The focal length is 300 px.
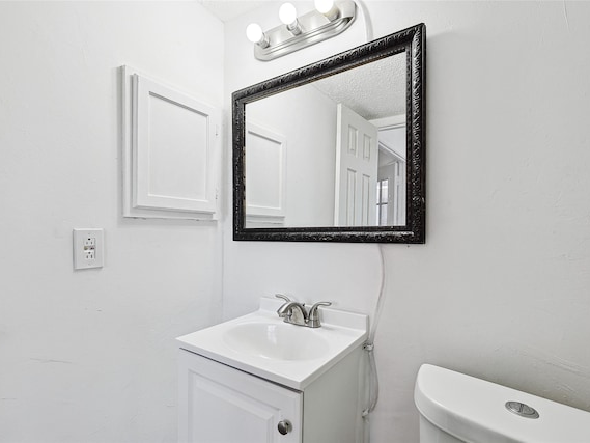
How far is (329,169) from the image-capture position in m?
1.16

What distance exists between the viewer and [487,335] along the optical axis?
84cm

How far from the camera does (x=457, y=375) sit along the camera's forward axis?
80cm

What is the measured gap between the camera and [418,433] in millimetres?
956

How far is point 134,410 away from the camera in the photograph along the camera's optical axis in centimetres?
113

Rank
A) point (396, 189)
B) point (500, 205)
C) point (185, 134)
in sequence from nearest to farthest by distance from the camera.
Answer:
point (500, 205), point (396, 189), point (185, 134)

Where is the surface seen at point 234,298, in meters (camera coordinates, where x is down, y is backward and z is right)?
(0.36, -1.44, -0.28)

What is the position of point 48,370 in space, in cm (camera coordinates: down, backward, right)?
(45, -93, -74)

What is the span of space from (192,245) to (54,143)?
23.6 inches

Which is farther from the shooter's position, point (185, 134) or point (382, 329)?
point (185, 134)

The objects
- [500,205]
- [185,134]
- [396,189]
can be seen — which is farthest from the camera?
[185,134]

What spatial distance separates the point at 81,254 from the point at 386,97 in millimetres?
1132

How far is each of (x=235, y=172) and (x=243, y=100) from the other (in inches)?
13.0

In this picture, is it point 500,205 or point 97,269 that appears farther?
point 97,269

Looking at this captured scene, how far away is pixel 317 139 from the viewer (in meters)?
1.19

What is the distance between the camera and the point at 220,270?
1478 millimetres

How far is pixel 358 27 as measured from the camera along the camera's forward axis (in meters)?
1.09

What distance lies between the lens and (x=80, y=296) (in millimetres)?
998

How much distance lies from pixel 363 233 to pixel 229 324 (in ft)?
2.01

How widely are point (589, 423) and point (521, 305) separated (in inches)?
10.6

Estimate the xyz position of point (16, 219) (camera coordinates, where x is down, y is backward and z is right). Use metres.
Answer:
(-0.01, -0.87, -0.78)

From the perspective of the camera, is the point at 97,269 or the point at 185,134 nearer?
the point at 97,269

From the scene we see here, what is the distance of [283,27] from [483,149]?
0.92 meters
